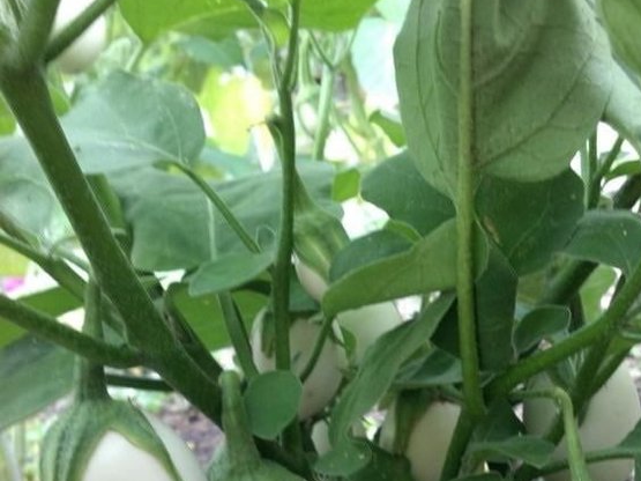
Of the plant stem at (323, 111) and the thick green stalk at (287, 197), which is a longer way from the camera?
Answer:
The plant stem
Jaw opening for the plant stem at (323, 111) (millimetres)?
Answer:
6mm
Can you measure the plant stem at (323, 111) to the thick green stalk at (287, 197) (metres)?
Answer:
0.146m
